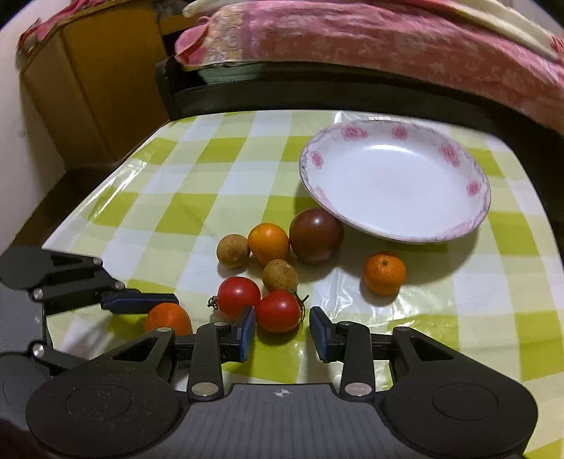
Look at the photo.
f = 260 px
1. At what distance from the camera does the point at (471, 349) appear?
approximately 5.4 in
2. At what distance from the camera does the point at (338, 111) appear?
approximately 12.9 in
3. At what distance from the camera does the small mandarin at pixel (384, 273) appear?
approximately 6.4 in
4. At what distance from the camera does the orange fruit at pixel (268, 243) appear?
approximately 7.4 in
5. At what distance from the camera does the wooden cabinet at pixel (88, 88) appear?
approximately 18.4 in
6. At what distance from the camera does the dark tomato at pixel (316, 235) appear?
approximately 7.1 in
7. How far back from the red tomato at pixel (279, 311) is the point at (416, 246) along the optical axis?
approximately 1.4 in
